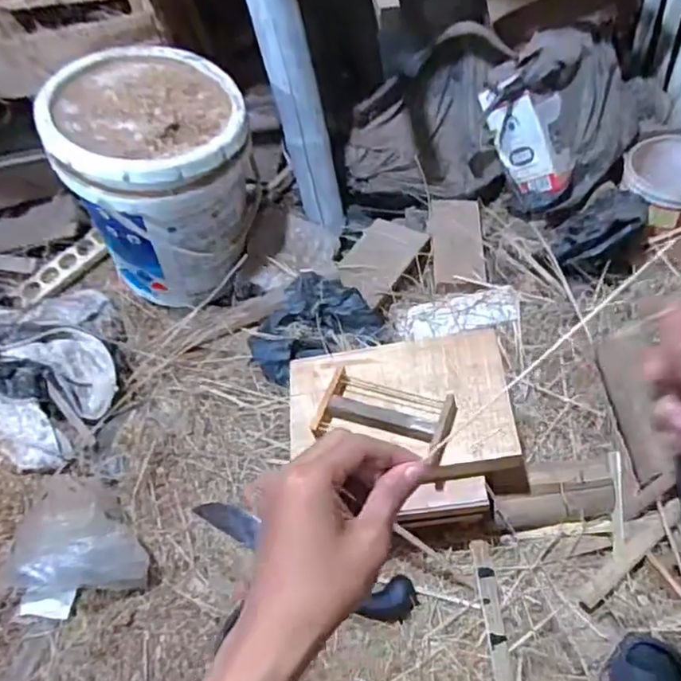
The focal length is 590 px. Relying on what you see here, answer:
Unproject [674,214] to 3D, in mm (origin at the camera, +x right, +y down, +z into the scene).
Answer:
(569, -209, 985)

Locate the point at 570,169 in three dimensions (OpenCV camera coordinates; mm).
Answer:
(448, -322, 1149)

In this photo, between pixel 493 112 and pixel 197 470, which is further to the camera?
pixel 493 112

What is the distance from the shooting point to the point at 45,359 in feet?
3.375

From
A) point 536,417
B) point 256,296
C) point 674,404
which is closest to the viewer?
point 674,404

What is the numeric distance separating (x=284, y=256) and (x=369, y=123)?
1.192ft

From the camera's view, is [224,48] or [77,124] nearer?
[77,124]

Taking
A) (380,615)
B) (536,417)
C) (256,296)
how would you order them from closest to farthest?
(380,615)
(536,417)
(256,296)

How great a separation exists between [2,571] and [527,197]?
3.576 ft

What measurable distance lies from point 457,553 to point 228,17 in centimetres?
118.4

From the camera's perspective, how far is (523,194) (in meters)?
1.194

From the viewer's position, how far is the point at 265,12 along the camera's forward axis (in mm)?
998

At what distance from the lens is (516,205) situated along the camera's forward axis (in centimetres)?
121.5

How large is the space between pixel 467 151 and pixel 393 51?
1.244 ft

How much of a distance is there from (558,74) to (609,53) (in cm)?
14.8

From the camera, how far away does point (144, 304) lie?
3.878 ft

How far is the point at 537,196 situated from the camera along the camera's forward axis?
116.8cm

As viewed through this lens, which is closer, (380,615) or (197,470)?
(380,615)

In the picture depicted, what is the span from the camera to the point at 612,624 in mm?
697

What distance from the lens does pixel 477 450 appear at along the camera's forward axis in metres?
0.706

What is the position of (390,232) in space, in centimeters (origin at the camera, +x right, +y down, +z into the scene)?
(10.4, -20.0, 117.1)

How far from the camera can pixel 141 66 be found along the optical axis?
1039 millimetres

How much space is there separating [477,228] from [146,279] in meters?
0.626
